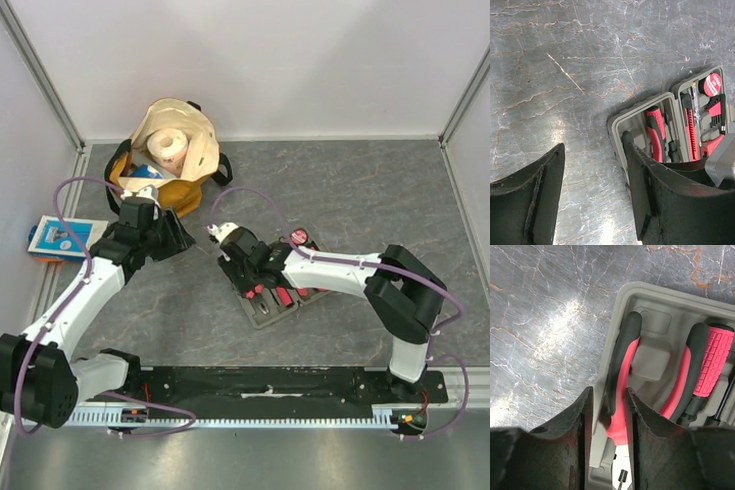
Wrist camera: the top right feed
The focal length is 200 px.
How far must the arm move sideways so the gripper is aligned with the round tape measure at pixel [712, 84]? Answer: That's 209 millimeters right.
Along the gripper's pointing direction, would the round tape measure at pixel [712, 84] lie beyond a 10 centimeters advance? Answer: Yes.
